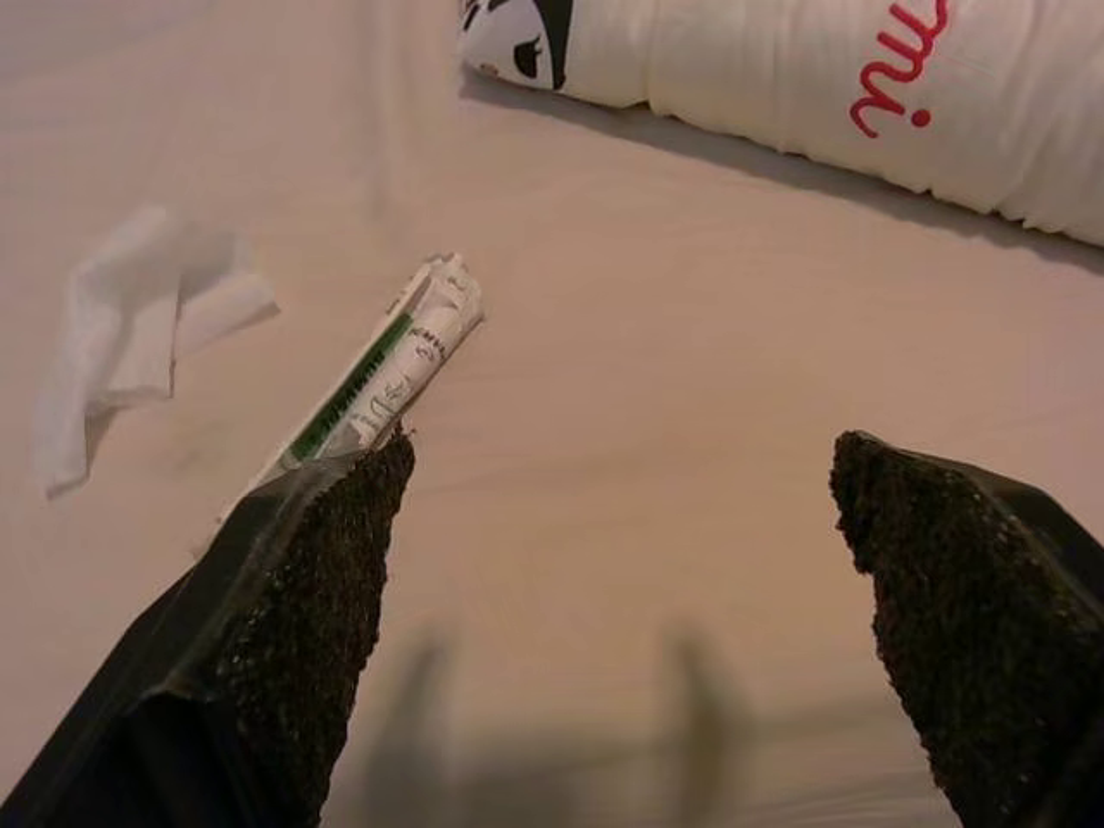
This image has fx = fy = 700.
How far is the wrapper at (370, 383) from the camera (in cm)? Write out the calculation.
Actual span ≈ 2.6 cm
Edges: (348, 366), (404, 410)
Apparent span = √((404 - 348)² + (410 - 366)²) = 71 px
Distance = focal length · actual span / apparent span = 700 · 2.6 / 71 = 25.6 cm
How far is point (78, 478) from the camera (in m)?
0.244
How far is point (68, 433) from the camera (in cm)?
25.4
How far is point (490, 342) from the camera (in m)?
0.277
